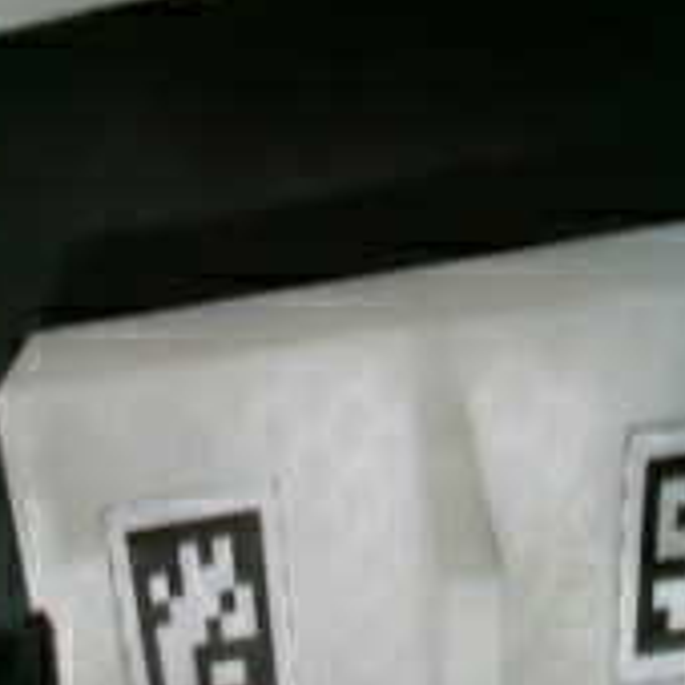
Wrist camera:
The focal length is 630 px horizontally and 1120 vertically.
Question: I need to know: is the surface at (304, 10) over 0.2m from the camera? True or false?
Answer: false

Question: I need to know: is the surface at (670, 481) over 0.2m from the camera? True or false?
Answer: false

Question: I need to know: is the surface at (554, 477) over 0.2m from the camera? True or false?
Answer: false

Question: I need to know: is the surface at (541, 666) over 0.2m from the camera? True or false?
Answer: false

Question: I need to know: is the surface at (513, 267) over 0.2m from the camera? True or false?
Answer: false

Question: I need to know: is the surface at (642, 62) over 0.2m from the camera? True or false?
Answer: false

